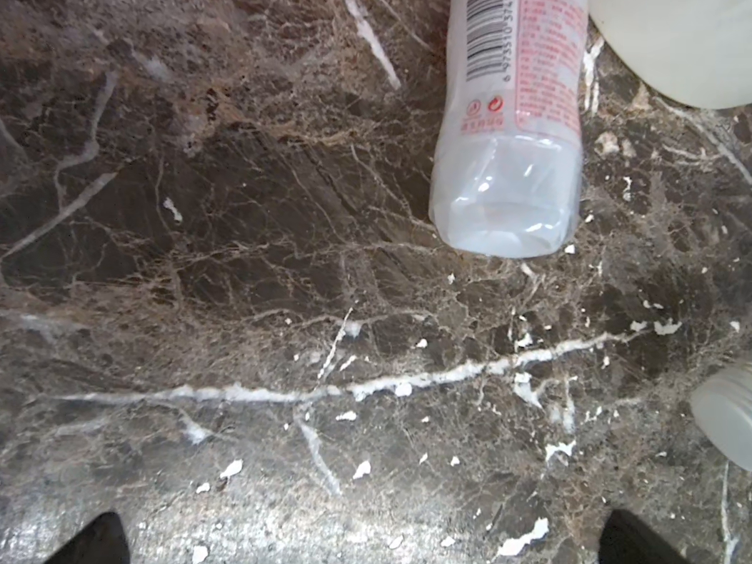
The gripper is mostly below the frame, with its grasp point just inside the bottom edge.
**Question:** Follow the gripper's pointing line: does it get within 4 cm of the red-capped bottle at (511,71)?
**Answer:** no

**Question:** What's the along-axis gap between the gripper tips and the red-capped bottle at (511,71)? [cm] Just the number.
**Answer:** 12

